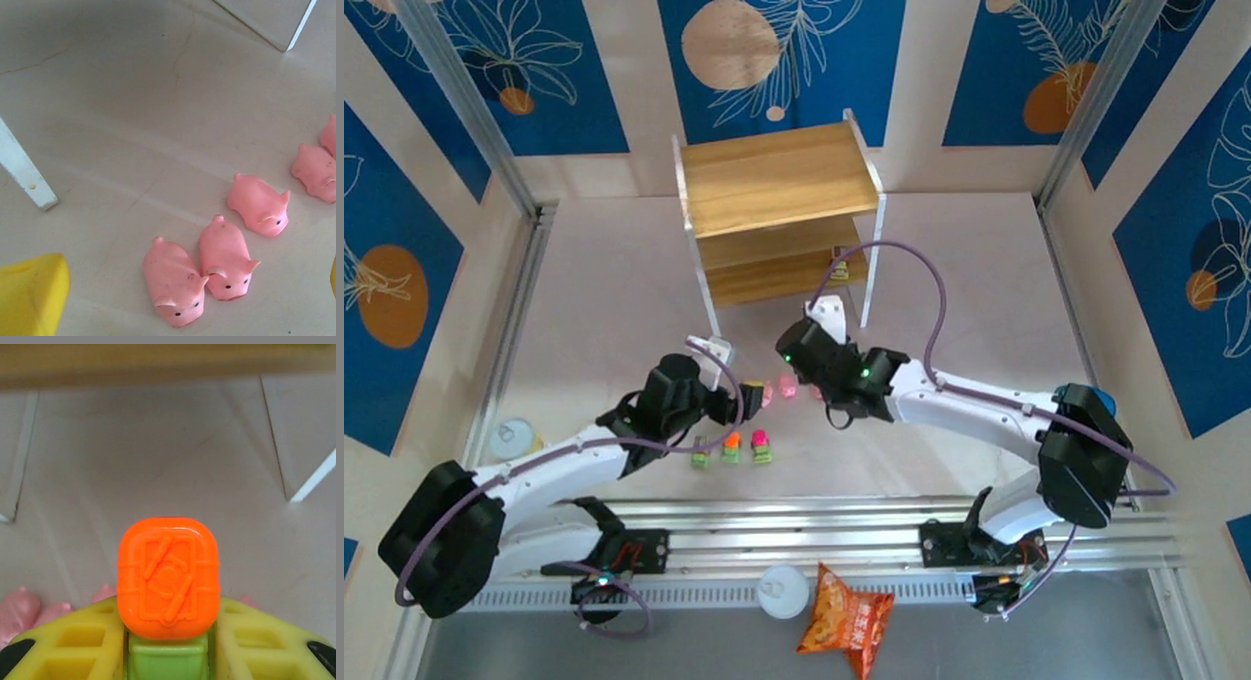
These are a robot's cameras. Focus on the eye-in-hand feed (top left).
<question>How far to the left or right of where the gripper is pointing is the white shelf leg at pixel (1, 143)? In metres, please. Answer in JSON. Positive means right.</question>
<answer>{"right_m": -0.090}</answer>
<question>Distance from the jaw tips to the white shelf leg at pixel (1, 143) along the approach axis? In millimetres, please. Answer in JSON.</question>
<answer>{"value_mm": 50}</answer>
